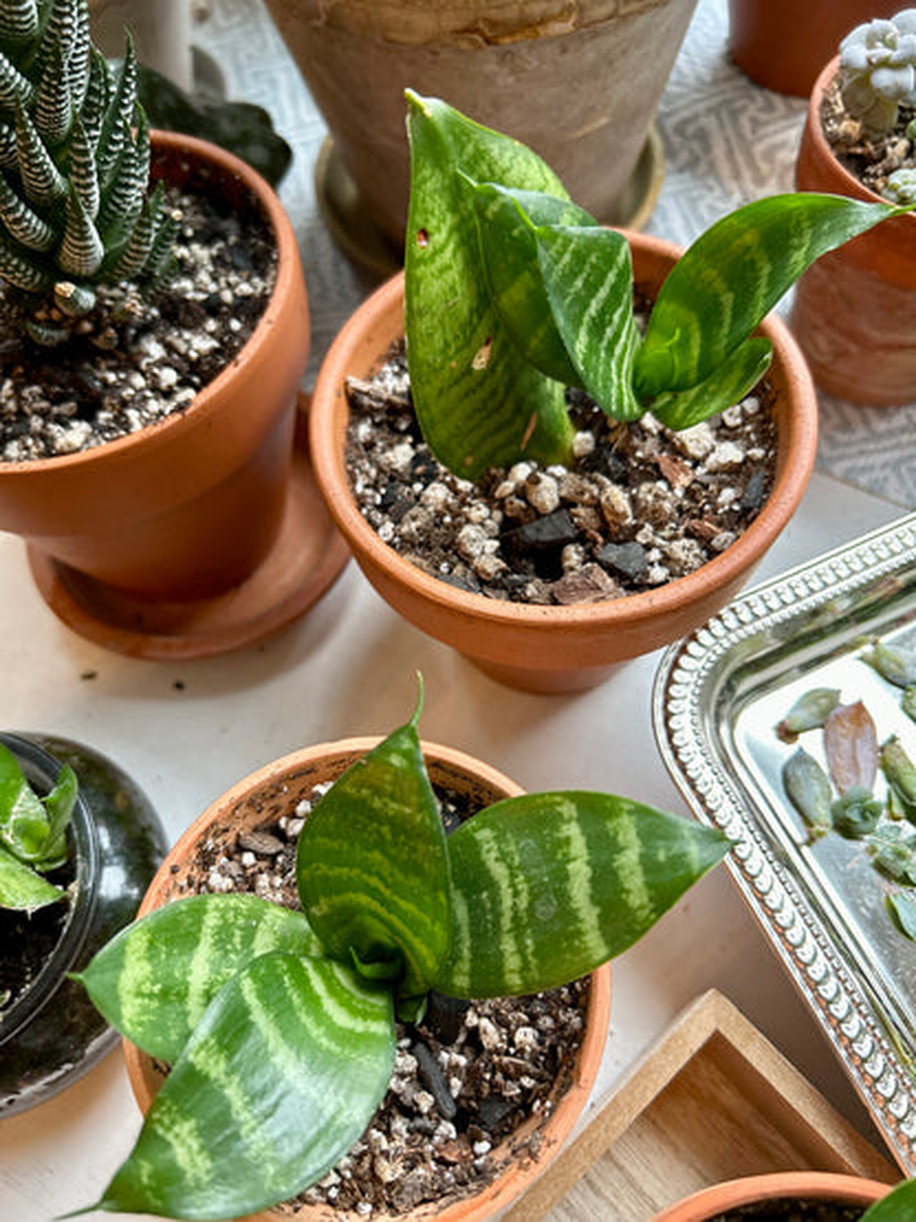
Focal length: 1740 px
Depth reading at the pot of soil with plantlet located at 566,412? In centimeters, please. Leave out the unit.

38.5

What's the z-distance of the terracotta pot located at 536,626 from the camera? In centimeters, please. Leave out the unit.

35.2

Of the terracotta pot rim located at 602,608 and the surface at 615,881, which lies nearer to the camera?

surface at 615,881

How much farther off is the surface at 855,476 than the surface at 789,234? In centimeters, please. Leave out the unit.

13.8

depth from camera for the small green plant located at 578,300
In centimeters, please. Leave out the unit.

32.7

